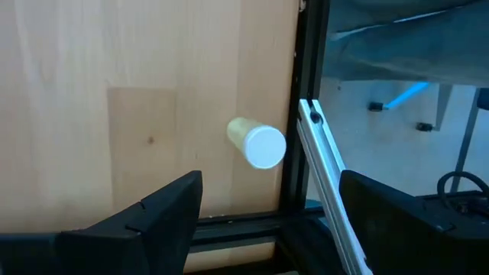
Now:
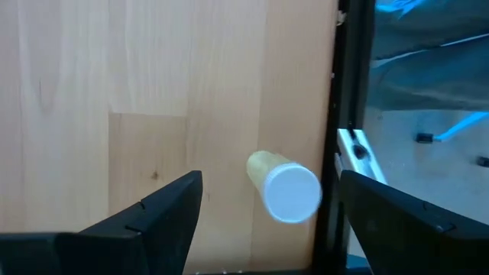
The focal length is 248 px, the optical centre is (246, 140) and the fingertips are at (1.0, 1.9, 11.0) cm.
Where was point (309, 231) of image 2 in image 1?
[277, 176]
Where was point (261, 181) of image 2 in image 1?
[241, 141]
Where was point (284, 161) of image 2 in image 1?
[258, 124]
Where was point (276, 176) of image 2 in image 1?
[253, 137]
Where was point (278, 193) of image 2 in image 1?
[255, 148]
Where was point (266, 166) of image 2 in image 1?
[243, 129]
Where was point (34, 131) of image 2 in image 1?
[38, 103]
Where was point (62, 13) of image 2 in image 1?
out of view
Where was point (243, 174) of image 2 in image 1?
[224, 136]
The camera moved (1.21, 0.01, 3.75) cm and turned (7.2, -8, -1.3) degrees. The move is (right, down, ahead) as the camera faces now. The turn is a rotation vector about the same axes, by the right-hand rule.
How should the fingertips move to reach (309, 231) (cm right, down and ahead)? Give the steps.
In image 1: (277, 176)
Lens distortion: small, but the shift is too small to rely on once the turn is undone
Estimated depth ≈ 18.9 cm
Right of the camera = (x - centre x) × depth / focal length = (309 - 246) × 18.9 / 248 = 4.8 cm
Down from the camera = (y - centre y) × depth / focal length = (231 - 140) × 18.9 / 248 = 6.9 cm
From the fingertips = (right, down, depth) - fingertips = (4.8, 6.9, 18.9) - (1.0, 1.9, 11.0) = (3.8, 5.0, 7.9) cm
Between the fingers? no
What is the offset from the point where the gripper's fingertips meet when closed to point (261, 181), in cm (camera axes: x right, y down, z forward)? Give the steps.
In image 1: (241, 141)
Lens distortion: small, but the shift is too small to rely on once the turn is undone
Estimated depth ≈ 11.8 cm
Right of the camera = (x - centre x) × depth / focal length = (261 - 246) × 11.8 / 248 = 0.7 cm
Down from the camera = (y - centre y) × depth / focal length = (181 - 140) × 11.8 / 248 = 2.0 cm
From the fingertips = (right, down, depth) - fingertips = (0.7, 2.0, 11.8) - (1.0, 1.9, 11.0) = (-0.3, 0.1, 0.8) cm
Between the fingers? maybe
